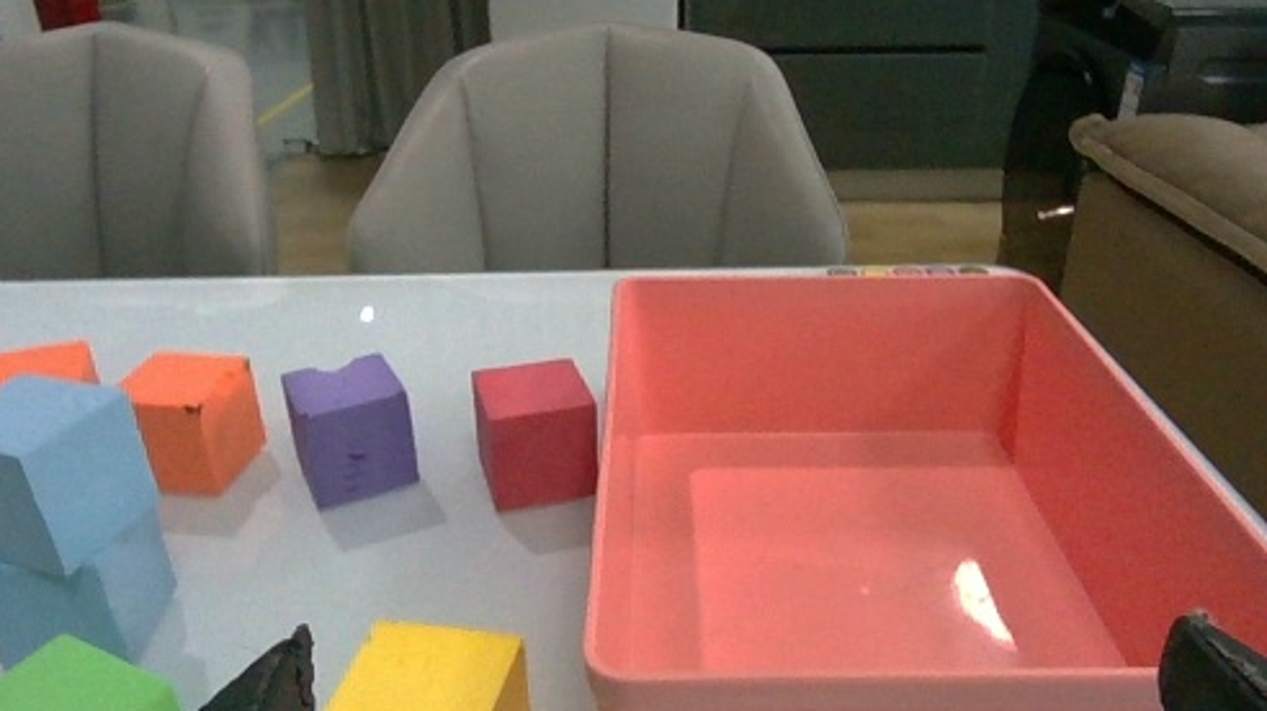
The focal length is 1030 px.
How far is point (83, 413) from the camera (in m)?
0.430
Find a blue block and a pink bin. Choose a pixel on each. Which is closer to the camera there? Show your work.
Blue block: pixel (34, 467), depth ~ 40.9 cm
Pink bin: pixel (905, 539), depth ~ 54.5 cm
Compare the depths: 40.9 < 54.5
Closer: blue block
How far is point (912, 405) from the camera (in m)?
0.629
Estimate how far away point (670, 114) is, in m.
1.025
